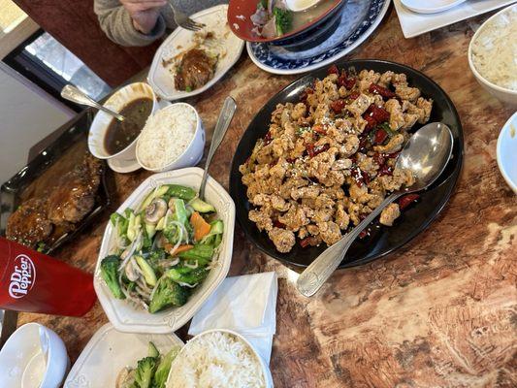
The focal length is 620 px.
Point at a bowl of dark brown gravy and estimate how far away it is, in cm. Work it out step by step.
Position in the image: (125, 130)
Edge pixels: (98, 157), (147, 84)
Apparent span = sqrt((147 - 98)^2 + (157 - 84)^2) = 88 px
Actual span: about 15.9 cm
Depth = focal length * actual span / apparent span = 620 * 15.9 / 88 = 112.0 cm
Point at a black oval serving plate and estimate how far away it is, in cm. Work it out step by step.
Position in the image: (377, 232)
Edge pixels: (236, 209), (463, 141)
Apparent span = sqrt((463 - 236)^2 + (209 - 141)^2) = 237 px
Actual span: about 29.1 cm
Depth = focal length * actual span / apparent span = 620 * 29.1 / 237 = 76.1 cm
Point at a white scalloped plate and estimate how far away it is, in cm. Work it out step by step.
Position in the image: (202, 293)
Edge pixels: (130, 332), (210, 177)
Apparent span = sqrt((210 - 130)^2 + (332 - 177)^2) = 174 px
Actual span: about 24.3 cm
Depth = focal length * actual span / apparent span = 620 * 24.3 / 174 = 86.6 cm
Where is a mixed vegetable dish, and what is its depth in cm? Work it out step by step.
Position in the image: (162, 248)
Edge pixels: (125, 299), (200, 199)
Apparent span = sqrt((200 - 125)^2 + (299 - 199)^2) = 125 px
Actual span: about 17.9 cm
Depth = focal length * actual span / apparent span = 620 * 17.9 / 125 = 88.8 cm
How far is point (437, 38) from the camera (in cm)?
87.4
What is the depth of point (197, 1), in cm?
127.9
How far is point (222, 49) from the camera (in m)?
1.112
